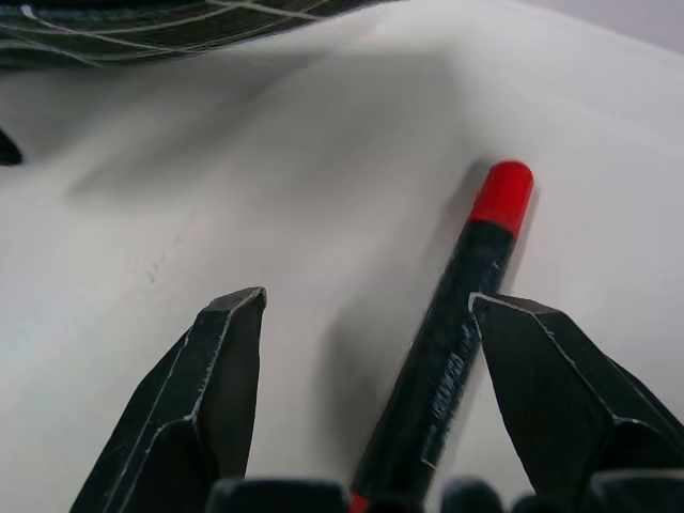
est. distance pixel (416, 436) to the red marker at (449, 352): 2.6 centimetres
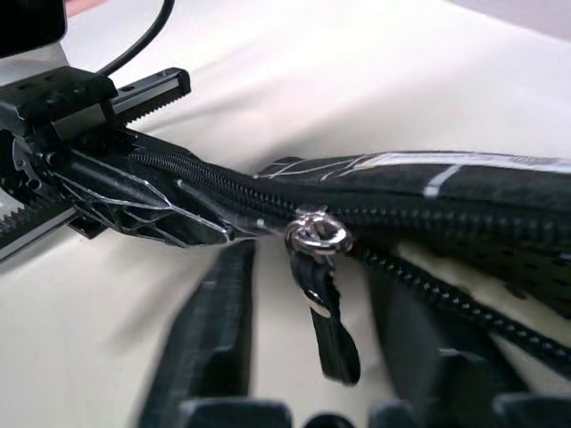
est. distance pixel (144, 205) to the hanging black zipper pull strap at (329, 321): 6.5 centimetres
